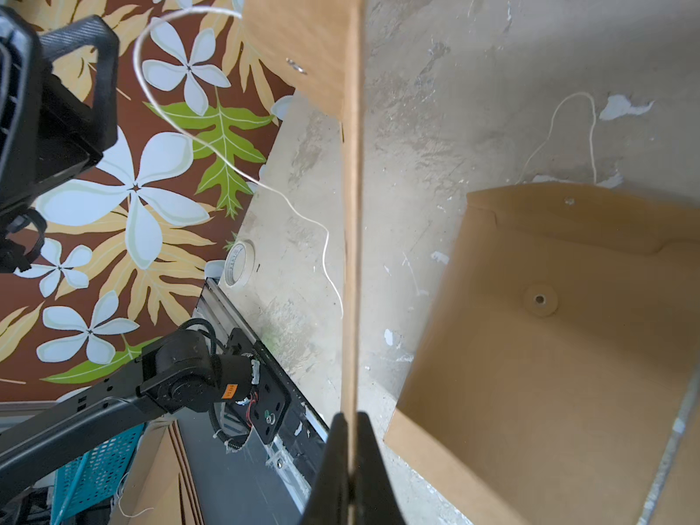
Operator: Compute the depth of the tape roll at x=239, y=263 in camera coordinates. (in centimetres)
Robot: Somewhere near 60.8 centimetres.
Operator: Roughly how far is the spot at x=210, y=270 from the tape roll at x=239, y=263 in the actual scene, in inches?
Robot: It comes to 5.3 inches.
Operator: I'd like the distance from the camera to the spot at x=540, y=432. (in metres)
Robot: About 0.218 metres.
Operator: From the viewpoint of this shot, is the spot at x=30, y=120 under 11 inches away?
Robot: Yes
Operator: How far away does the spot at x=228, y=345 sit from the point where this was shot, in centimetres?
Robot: Maybe 53.2 centimetres.
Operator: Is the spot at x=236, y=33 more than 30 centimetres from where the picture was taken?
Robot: Yes
